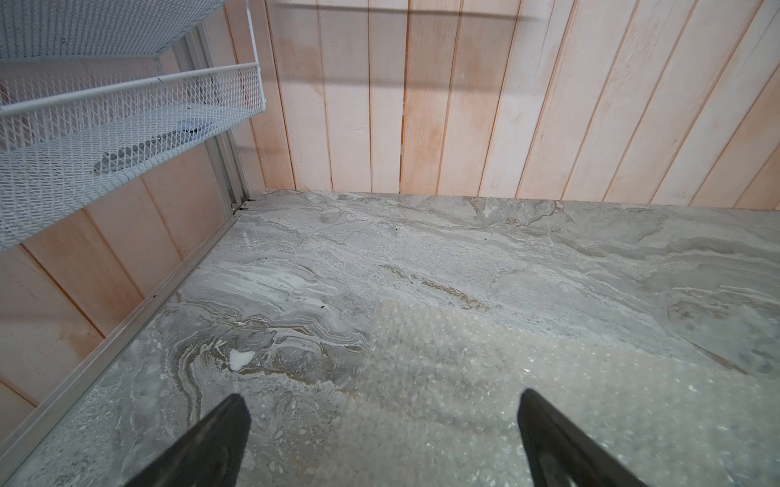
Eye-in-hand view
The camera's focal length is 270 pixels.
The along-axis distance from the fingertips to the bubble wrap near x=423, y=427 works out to 5.3 centimeters.
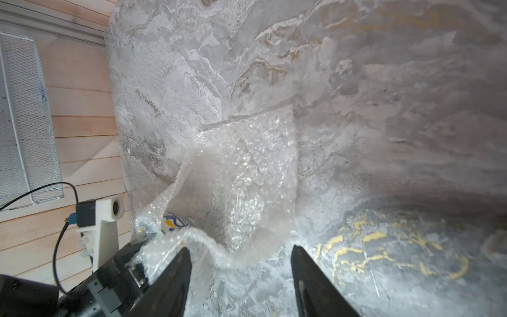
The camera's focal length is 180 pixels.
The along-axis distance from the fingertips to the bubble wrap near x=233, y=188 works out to 9.8 centimeters.
